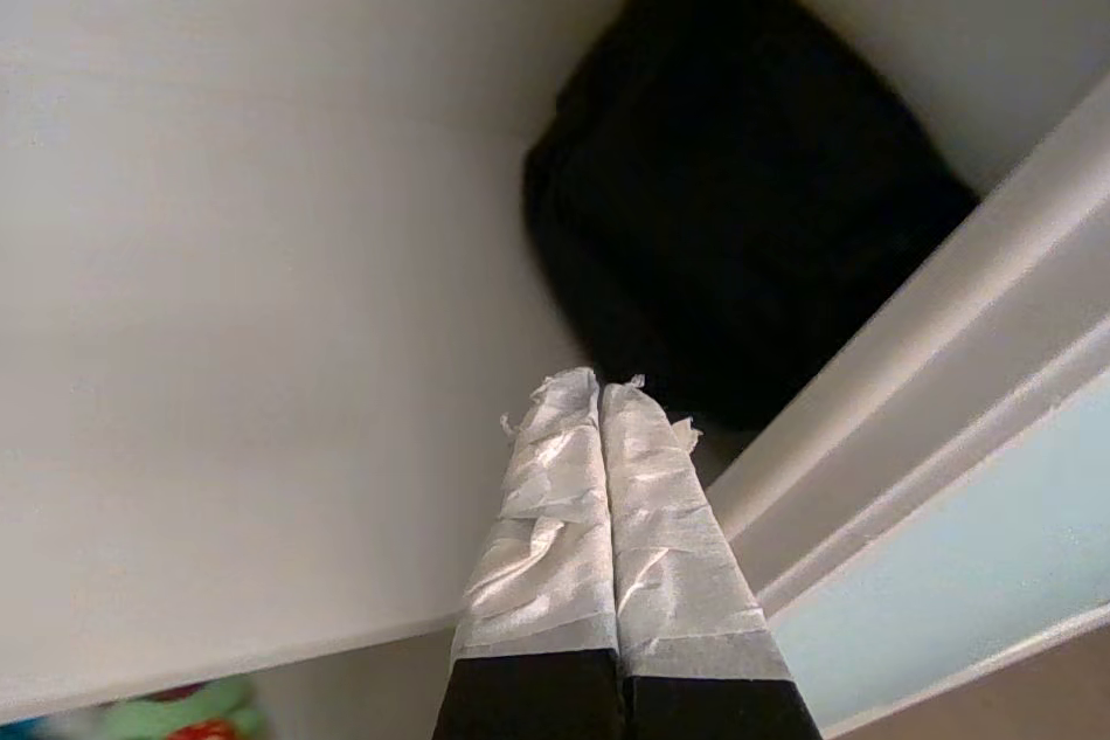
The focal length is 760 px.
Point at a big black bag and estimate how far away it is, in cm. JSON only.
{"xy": [741, 198], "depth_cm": 55.8}
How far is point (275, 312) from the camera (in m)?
0.53
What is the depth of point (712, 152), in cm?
58.0
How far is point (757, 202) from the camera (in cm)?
54.9
